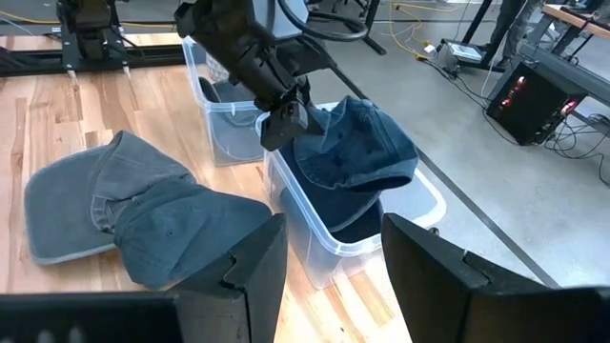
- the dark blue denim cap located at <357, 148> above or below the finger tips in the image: above
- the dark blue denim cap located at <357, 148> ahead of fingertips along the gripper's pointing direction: 34cm
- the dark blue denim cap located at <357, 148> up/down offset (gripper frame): down 7cm
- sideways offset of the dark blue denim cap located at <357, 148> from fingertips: right 6cm
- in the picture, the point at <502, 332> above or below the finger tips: below
